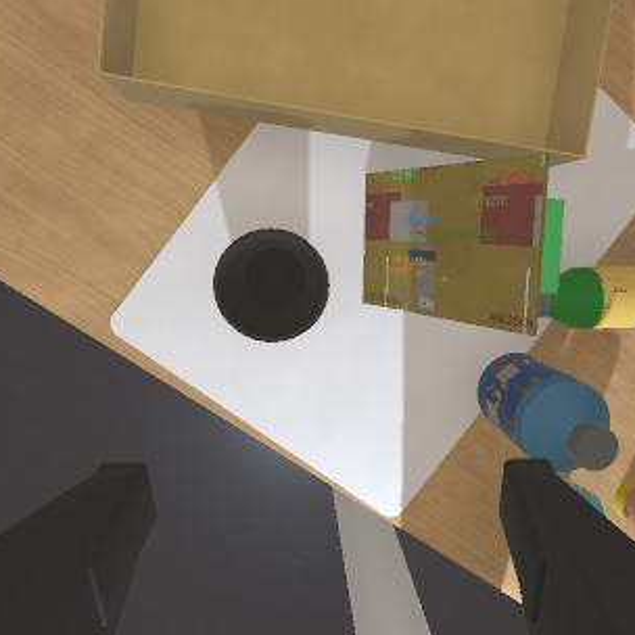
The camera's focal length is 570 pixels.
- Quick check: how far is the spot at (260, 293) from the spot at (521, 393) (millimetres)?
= 218
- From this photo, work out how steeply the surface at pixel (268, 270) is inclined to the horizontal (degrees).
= 0
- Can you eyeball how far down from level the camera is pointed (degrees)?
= 81
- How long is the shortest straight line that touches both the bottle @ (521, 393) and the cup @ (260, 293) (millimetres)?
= 158
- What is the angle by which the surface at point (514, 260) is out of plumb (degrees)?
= 28
